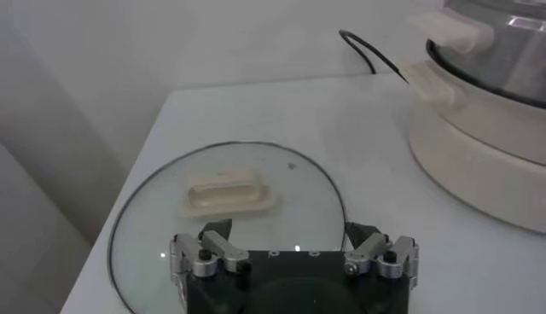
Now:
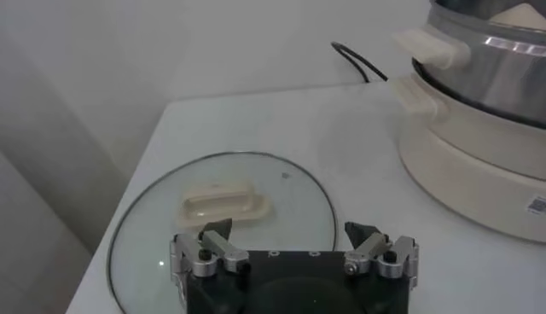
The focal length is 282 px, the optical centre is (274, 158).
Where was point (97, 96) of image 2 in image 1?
[97, 84]
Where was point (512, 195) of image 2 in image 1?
[531, 187]
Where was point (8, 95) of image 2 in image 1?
[4, 81]
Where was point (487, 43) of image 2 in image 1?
[511, 23]
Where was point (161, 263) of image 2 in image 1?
[163, 255]
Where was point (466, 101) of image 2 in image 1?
[486, 88]
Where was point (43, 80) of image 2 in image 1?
[40, 66]
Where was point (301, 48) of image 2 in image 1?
[307, 36]
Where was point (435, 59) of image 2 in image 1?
[456, 41]
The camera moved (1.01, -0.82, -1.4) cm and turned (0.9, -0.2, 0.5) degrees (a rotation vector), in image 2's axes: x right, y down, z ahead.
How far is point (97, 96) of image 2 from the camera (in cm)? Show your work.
Match in image 1: (97, 84)
Lens distortion: small
Without the rotation = (97, 84) rotated by (-0.9, 0.2, -0.5) degrees = (98, 90)
Parallax in y = 90 - 96 = -6 px, too small to triangulate
Estimated depth ≈ 58.5 cm
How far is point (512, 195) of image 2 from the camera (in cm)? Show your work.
Match in image 1: (531, 187)
Lens distortion: small
Without the rotation = (531, 187) rotated by (-0.9, 0.2, -0.5) degrees = (534, 189)
Parallax in x = 534 - 512 = 22 px
Pixels from centre = 534 - 274 = 260 px
Depth = (focal length * move right - pixels from centre * move ahead) / parallax = (282 * 1.01 - 260 * (-1.4)) / 22 = (284.82 - (-364)) / 22 = 648.82 / 22 = 29.5 cm
